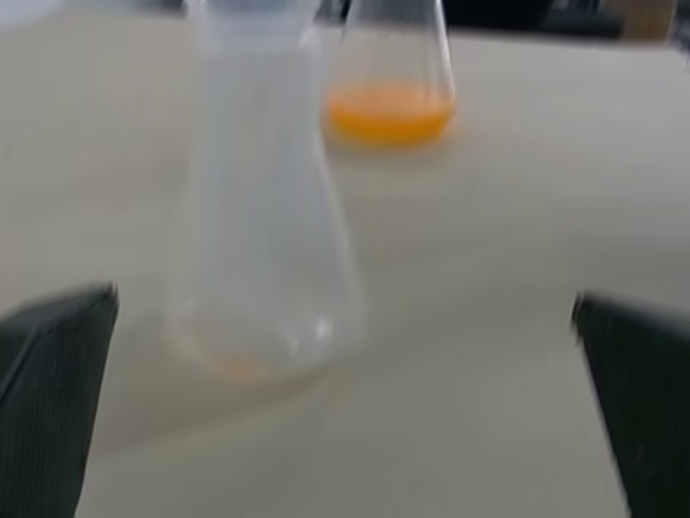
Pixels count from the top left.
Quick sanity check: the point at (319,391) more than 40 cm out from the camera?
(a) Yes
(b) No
b
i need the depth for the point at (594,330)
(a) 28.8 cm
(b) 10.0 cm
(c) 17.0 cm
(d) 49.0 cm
b
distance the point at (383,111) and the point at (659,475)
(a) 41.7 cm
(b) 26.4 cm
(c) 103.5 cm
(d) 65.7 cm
a
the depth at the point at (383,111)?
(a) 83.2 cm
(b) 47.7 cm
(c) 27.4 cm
b
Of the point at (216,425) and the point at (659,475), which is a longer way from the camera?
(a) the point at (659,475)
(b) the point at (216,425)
b
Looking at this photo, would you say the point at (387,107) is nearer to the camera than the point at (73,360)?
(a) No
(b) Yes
a
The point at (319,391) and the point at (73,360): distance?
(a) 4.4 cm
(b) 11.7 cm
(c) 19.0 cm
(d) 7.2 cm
c
